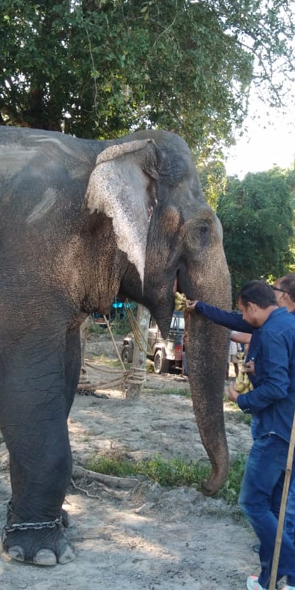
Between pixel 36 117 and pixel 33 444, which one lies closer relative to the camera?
pixel 33 444

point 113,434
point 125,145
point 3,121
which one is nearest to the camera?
point 125,145

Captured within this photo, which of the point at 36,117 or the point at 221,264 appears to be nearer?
the point at 221,264

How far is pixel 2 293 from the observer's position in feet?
13.9

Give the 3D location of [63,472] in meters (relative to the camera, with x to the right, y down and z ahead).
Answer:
(-0.52, 1.11, 4.30)

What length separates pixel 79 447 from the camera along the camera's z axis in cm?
726

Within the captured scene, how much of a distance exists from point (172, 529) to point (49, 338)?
5.65 feet

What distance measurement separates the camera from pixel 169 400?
1123 cm

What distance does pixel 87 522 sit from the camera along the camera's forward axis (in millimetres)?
5052

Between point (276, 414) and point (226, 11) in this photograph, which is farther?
point (226, 11)

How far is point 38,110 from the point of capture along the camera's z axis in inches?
370

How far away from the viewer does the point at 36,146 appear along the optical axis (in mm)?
4637

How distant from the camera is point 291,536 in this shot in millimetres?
4623

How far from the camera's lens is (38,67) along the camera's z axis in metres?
8.11

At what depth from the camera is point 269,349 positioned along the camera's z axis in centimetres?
387

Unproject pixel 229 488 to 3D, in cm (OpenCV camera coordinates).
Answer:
(70, 164, 586)

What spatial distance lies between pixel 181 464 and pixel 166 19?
553 centimetres

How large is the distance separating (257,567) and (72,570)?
115 cm

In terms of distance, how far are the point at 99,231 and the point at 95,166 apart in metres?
0.42

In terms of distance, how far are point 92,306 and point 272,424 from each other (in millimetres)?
1518

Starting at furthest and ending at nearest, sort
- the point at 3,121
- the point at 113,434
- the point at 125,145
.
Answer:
the point at 3,121
the point at 113,434
the point at 125,145

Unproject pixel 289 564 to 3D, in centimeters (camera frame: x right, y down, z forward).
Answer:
(80, 152, 387)

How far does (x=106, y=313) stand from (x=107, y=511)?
5.20 feet
